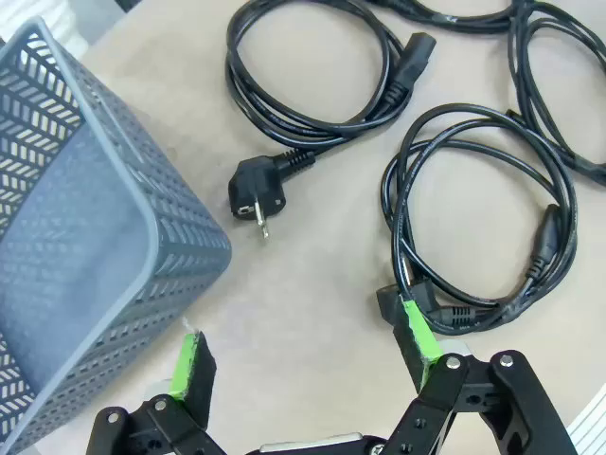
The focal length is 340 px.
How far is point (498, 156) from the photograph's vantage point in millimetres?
224

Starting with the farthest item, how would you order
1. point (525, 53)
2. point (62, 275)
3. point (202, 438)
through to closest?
point (62, 275)
point (525, 53)
point (202, 438)

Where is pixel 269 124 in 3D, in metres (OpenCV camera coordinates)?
(-0.025, -0.080, 0.247)

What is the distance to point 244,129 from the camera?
254 millimetres

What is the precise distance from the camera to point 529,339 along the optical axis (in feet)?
0.718

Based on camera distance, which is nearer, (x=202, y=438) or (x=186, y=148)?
(x=202, y=438)

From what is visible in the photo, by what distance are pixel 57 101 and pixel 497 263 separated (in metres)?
0.386

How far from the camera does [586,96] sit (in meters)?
0.225

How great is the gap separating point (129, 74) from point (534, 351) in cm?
42.7

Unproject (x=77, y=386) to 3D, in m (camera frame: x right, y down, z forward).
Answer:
(-0.135, 0.092, 0.159)

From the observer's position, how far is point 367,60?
0.248 metres

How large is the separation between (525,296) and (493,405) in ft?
0.512

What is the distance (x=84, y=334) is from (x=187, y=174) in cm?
17.1

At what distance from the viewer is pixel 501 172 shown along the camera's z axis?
0.231 m

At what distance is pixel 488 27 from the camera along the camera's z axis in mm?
229

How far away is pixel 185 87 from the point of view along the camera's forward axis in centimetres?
26.3

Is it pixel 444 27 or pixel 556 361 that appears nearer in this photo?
pixel 556 361

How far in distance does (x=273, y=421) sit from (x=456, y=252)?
0.186 m

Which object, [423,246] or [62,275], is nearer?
[423,246]

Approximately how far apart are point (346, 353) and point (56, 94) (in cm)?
31.8

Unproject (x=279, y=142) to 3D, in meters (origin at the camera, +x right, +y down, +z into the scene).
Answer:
(-0.016, -0.062, 0.233)

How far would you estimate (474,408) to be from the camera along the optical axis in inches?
3.56

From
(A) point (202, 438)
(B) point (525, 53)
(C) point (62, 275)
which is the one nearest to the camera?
(A) point (202, 438)
